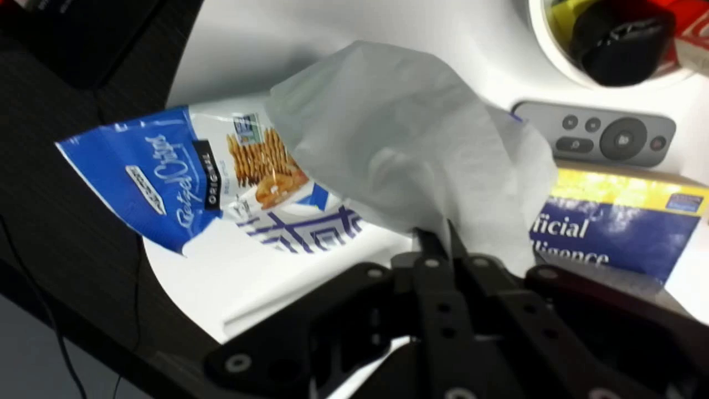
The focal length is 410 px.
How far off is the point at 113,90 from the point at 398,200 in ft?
4.263

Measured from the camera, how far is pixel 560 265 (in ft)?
1.107

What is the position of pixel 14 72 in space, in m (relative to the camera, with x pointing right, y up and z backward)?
(-0.990, 0.371, -1.173)

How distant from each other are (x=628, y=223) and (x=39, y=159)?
1554 mm

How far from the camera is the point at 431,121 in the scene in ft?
0.546

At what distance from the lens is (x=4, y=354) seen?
1278 millimetres

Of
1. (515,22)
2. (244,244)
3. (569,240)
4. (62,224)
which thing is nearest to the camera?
(515,22)

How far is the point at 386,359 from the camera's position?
91 millimetres

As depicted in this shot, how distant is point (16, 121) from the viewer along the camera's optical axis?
123.3cm

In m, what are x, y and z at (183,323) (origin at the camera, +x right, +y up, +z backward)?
(-0.650, -0.457, -1.517)

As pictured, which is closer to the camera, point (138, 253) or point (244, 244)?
point (244, 244)

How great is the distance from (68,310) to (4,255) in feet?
0.933

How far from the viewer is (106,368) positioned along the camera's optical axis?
149.9cm

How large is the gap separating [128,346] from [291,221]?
153.9 cm

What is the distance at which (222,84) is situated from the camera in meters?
0.350

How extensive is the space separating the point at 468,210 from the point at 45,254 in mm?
1704

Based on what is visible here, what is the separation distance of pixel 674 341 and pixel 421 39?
0.945 ft

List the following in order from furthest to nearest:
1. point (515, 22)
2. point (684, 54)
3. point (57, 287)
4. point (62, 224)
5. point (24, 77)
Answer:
point (57, 287), point (62, 224), point (24, 77), point (515, 22), point (684, 54)

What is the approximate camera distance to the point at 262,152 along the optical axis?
0.306 meters

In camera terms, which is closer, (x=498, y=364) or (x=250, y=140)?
(x=498, y=364)

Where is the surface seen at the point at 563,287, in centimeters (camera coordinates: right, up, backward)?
(5.7, -2.4, -11.4)

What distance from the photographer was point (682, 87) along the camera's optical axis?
33.5 centimetres

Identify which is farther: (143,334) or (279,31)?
(143,334)
